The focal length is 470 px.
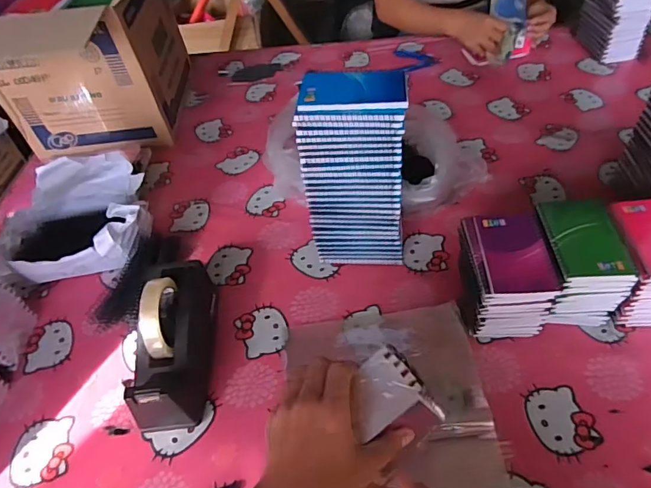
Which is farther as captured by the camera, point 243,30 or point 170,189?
point 243,30

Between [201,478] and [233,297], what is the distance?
25.7 cm

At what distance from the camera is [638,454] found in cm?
53.5

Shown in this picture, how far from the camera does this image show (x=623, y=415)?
0.566 meters

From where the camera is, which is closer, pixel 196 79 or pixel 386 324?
pixel 386 324

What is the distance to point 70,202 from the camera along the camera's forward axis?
0.831 m

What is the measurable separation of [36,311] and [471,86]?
969 millimetres

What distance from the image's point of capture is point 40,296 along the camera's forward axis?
785 mm

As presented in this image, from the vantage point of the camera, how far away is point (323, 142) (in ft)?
1.944

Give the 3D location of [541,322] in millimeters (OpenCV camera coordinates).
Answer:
(292, 106, 626)

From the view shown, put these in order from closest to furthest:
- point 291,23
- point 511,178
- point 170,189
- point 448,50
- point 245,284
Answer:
1. point 245,284
2. point 511,178
3. point 170,189
4. point 448,50
5. point 291,23

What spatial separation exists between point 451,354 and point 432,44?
86.7cm

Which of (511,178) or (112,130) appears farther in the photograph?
(112,130)

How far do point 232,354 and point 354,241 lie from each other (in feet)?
0.783

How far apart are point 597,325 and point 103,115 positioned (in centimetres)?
98.0

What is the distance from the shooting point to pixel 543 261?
57.1 cm

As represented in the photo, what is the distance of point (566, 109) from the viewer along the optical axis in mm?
968

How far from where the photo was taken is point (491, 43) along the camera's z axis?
1015 mm

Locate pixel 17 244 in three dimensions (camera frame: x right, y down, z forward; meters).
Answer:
(-0.482, -0.002, 0.776)

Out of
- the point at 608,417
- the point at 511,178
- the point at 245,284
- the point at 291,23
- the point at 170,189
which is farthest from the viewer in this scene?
the point at 291,23

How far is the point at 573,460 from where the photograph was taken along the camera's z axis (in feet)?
1.773

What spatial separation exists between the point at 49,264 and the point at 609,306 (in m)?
0.810

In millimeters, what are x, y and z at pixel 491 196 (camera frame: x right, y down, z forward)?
(290, -84, 805)
